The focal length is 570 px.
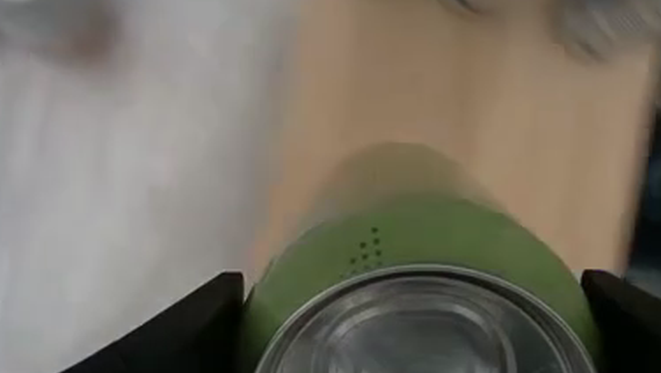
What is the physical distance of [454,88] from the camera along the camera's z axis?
280 millimetres

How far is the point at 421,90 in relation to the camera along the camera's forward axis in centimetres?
27.6

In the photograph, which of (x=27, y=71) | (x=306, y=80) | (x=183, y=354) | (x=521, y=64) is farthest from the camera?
(x=27, y=71)

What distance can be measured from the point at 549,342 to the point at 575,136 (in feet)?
0.795

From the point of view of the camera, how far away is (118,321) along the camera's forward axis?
389 mm

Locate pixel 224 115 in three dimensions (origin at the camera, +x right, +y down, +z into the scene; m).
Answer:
(-0.074, -0.050, 0.401)

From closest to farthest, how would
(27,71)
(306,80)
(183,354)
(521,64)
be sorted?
(183,354) → (306,80) → (521,64) → (27,71)

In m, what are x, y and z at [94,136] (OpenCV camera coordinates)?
(-0.157, -0.033, 0.382)

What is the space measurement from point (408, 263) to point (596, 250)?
258 millimetres

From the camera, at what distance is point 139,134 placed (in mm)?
389

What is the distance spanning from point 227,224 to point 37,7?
18.5 cm

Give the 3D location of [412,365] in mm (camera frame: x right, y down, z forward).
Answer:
(12, 26, 82)

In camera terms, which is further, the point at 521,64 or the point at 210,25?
the point at 210,25

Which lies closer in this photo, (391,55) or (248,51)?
(391,55)

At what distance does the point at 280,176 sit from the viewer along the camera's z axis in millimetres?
261

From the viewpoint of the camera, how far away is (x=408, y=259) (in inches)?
3.11

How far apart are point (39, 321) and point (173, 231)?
104 millimetres

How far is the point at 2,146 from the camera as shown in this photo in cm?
37.0

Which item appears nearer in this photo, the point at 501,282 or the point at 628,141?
the point at 501,282

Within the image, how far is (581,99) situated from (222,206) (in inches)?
9.49

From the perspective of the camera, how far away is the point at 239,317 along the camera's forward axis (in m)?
0.092

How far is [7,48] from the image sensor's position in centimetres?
36.9
